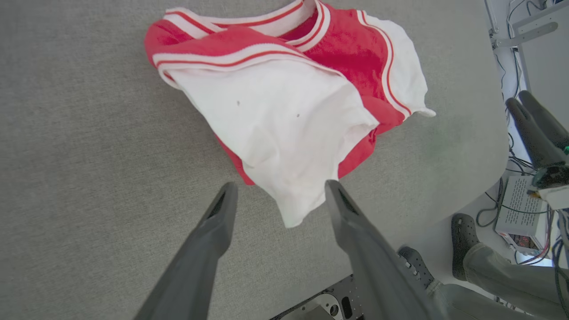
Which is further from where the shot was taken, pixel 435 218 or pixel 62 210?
pixel 435 218

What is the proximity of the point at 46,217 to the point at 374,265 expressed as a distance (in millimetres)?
235

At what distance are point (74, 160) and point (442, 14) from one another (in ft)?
1.858

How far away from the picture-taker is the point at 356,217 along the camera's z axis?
0.080 meters

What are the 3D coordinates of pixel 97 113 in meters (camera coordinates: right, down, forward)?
(-0.154, -0.047, 0.174)

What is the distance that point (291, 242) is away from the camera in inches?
9.80

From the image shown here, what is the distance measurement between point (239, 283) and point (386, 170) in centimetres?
23.3

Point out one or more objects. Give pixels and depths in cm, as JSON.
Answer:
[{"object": "folded-over white short sleeve", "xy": [275, 125], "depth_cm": 14.9}]

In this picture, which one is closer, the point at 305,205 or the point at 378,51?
the point at 305,205

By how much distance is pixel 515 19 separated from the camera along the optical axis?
42.26 inches

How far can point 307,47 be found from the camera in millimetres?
215

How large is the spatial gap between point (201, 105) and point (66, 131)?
131 mm

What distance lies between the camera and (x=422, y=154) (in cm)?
33.0

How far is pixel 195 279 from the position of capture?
0.206 feet

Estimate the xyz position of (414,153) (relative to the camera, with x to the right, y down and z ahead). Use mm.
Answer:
(194, -26, 322)

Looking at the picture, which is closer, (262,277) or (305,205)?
(305,205)

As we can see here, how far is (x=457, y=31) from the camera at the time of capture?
0.387 m

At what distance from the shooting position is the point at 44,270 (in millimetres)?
161
